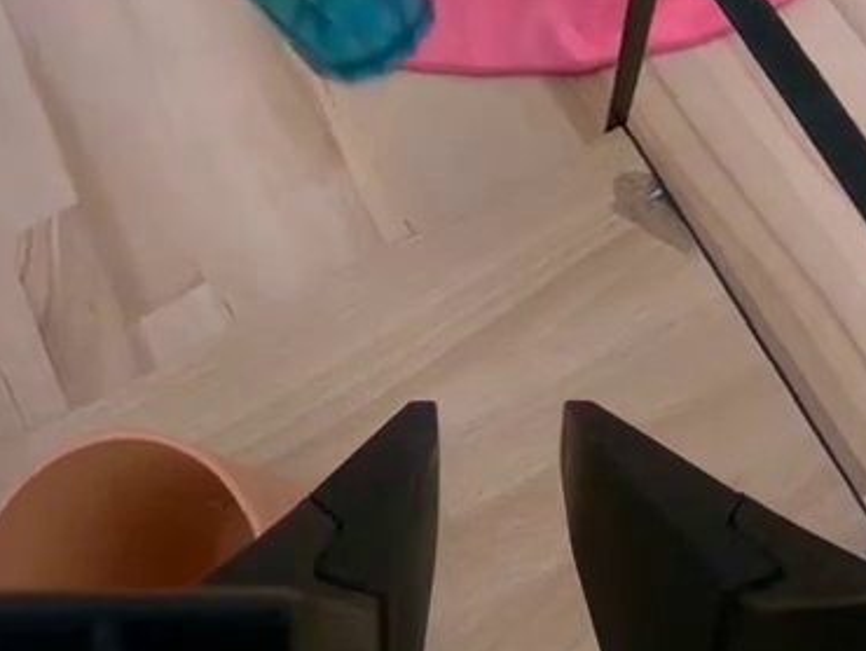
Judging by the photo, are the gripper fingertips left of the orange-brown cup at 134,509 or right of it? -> right
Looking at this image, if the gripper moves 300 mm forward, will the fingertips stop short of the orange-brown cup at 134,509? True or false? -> false
